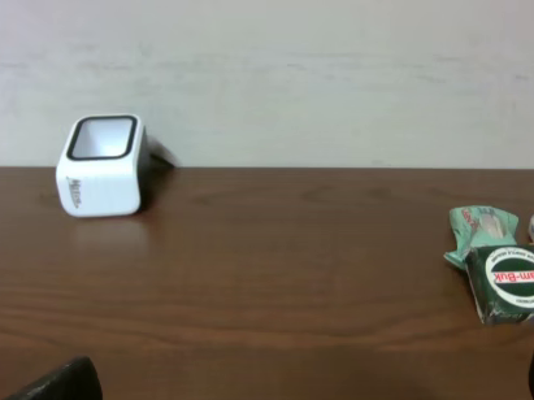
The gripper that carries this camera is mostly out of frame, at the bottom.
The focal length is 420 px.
gripper pushed 20 centimeters where it points... still short of the teal packet near [482, 225]?
(A) Yes
(B) No
(A)
can u tell if the teal packet near [482, 225] is left or right of gripper
(A) left
(B) right
(B)
I'm aiming for the dark green Zam-Buk pack near [517, 294]: left or right from here?
(A) left
(B) right
(B)
